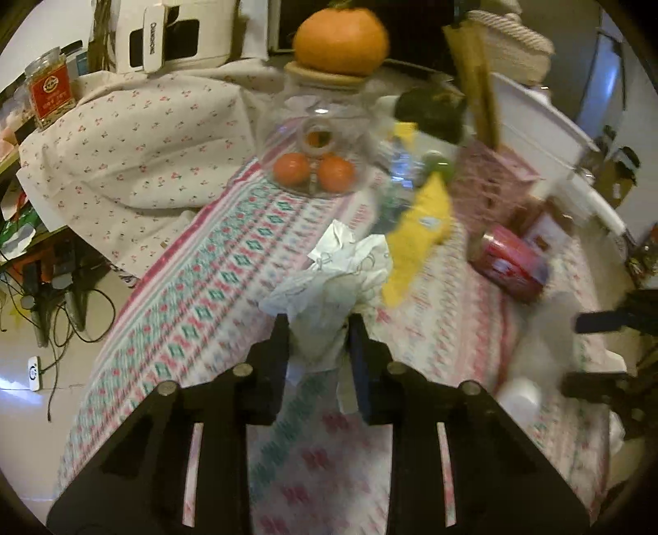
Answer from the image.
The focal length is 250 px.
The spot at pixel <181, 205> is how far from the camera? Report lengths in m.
0.391 metres
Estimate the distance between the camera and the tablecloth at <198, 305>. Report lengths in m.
0.171 metres
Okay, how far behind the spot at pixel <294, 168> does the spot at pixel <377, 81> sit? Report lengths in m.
0.164 metres
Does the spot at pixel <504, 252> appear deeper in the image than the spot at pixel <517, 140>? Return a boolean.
false
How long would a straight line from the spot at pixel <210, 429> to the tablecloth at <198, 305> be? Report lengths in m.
0.137 metres
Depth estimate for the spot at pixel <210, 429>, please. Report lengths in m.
0.049 metres
